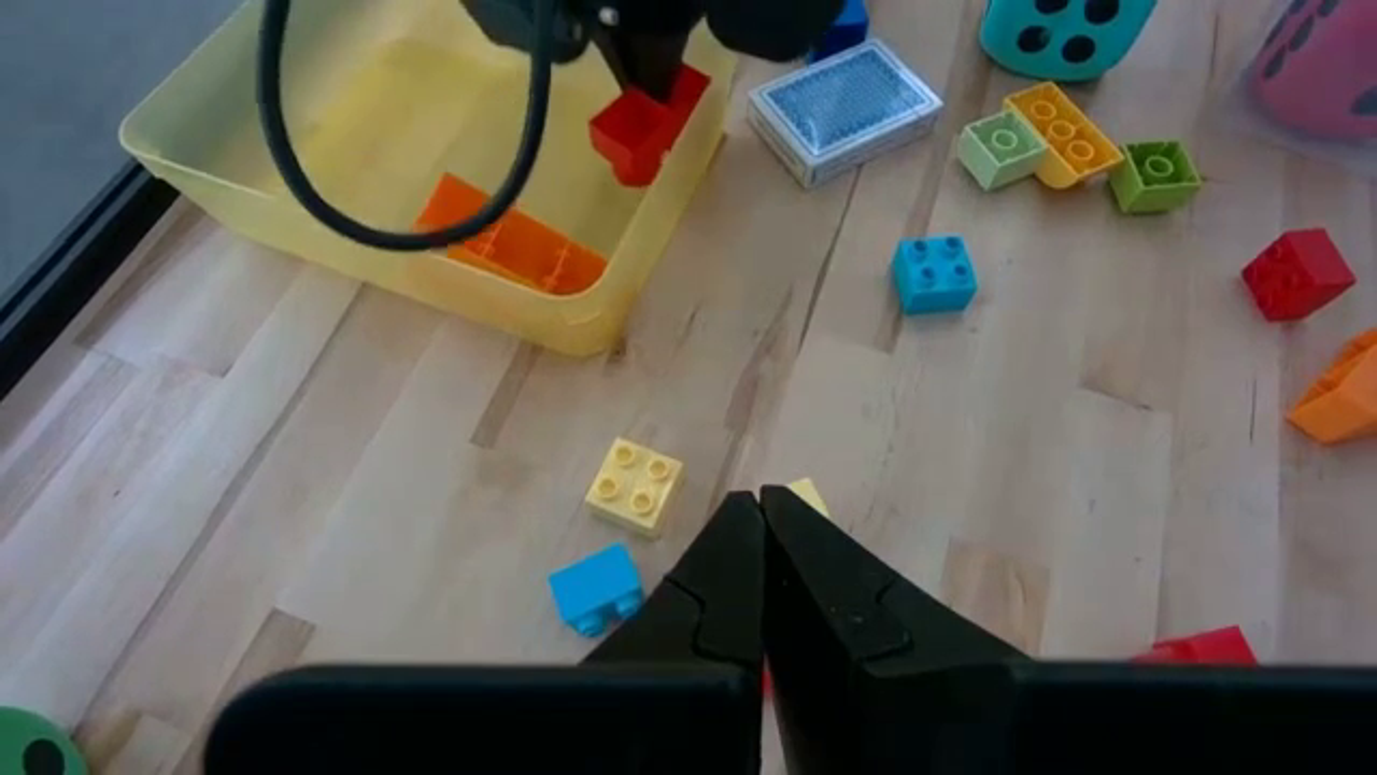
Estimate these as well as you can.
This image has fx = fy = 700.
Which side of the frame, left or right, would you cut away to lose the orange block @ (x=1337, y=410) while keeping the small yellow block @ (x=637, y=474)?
right
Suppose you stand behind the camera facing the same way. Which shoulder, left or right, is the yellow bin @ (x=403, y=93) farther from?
right
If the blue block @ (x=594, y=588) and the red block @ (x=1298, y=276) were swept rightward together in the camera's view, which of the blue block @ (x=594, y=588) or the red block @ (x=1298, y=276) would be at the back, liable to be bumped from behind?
the blue block
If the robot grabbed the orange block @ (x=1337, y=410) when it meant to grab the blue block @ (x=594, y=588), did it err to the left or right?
right
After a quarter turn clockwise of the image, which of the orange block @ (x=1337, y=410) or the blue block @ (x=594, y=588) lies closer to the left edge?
the blue block
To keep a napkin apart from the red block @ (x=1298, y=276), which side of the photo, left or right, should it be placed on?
left
